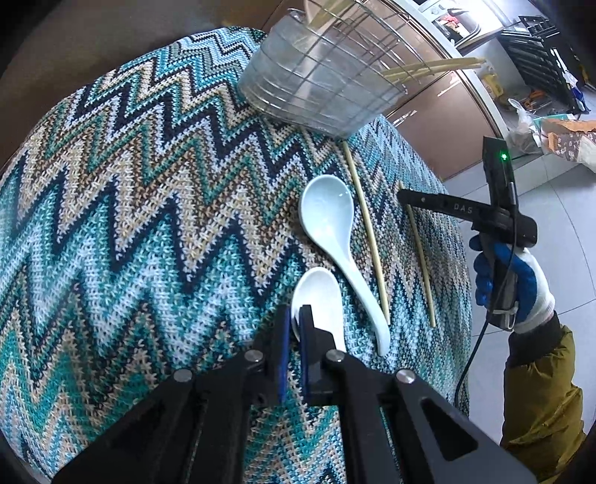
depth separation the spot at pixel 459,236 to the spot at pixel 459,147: 40.9 cm.
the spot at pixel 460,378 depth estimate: 24.3 cm.
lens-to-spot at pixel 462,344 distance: 26.6 cm.
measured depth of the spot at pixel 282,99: 16.2 cm.
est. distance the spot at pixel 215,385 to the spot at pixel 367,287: 12.9 cm.
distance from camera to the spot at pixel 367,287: 16.2 cm.
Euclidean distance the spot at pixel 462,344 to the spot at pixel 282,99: 40.2 cm.
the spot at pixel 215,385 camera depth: 6.1 cm.
